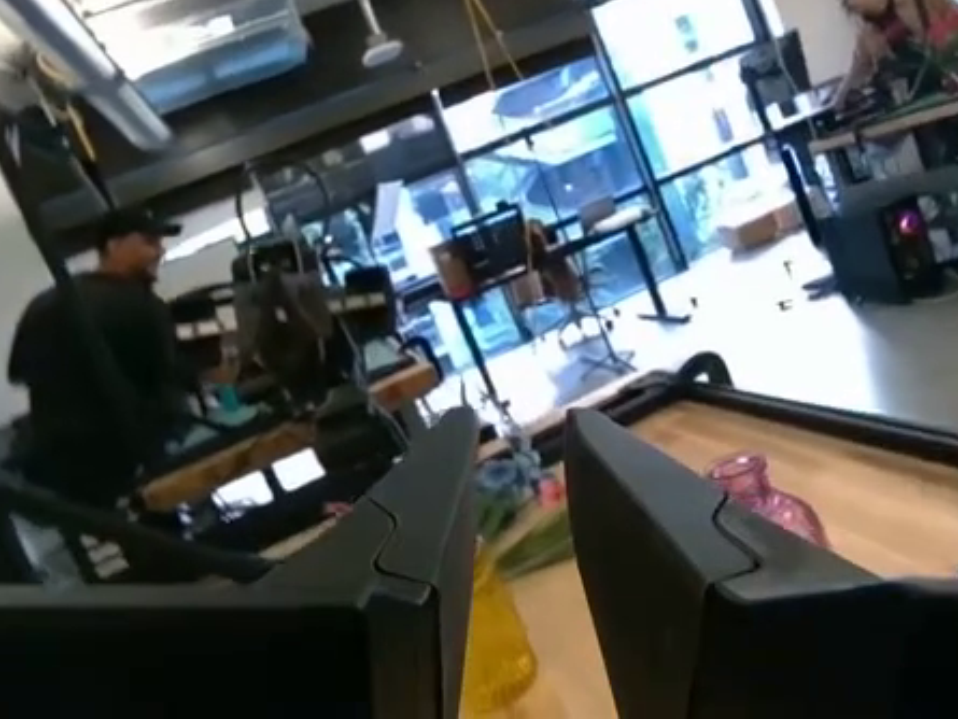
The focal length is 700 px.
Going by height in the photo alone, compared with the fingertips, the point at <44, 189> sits higher.
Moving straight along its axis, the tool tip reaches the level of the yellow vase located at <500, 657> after 24 centimetres.
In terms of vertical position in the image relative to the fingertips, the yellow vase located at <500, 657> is further down.
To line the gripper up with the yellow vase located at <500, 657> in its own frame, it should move 1 centimetre right and 29 centimetres down.
